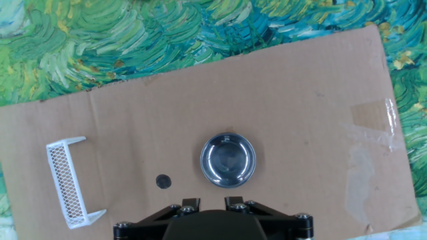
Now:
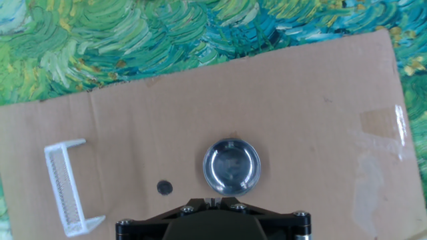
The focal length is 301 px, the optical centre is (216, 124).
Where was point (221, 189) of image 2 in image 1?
[218, 181]
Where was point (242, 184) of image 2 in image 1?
[238, 176]
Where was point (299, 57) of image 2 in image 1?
[291, 53]
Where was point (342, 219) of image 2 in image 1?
[336, 209]
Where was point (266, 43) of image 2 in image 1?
[259, 41]
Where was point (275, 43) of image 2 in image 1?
[269, 41]
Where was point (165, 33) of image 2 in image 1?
[161, 33]
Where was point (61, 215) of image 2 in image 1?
[63, 211]
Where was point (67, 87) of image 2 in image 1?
[67, 87]
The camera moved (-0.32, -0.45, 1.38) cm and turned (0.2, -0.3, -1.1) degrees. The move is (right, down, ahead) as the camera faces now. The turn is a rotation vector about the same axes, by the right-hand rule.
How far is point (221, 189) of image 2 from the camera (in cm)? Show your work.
Same point in image 1: (218, 181)
Lens distortion: small
Corrected for the turn = (218, 181) rotated by (-0.2, 0.3, 1.1) degrees = (218, 182)
Shift in y = 182 − 189 = -7 px, too small to triangulate
Depth by eye ≈ 41.0 cm
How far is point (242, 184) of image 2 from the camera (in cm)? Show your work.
Same point in image 1: (238, 176)
Lens distortion: small
Corrected for the turn = (238, 176) rotated by (-0.2, 0.3, 1.1) degrees = (239, 178)
Shift in y = 178 − 184 = -6 px, too small to triangulate
Depth by eye ≈ 41.0 cm
